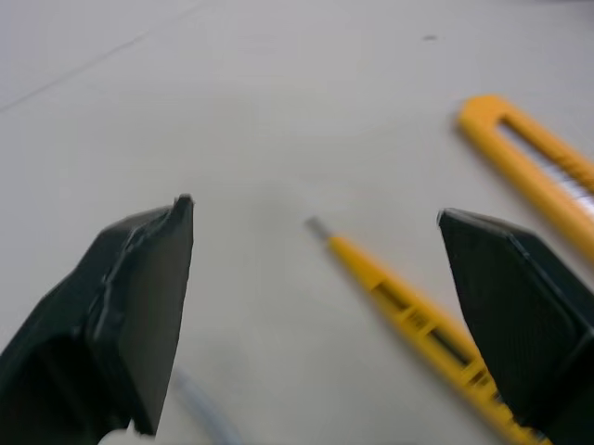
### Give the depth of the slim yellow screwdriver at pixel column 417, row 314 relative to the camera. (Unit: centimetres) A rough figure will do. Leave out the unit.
13

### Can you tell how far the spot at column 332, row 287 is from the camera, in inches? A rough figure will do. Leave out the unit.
6

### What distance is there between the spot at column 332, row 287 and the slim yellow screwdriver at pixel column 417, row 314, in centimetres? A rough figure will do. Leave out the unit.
3

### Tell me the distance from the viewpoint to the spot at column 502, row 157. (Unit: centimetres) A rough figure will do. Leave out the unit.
15

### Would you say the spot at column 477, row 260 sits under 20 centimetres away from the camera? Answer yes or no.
yes

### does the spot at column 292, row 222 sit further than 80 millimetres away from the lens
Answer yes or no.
yes

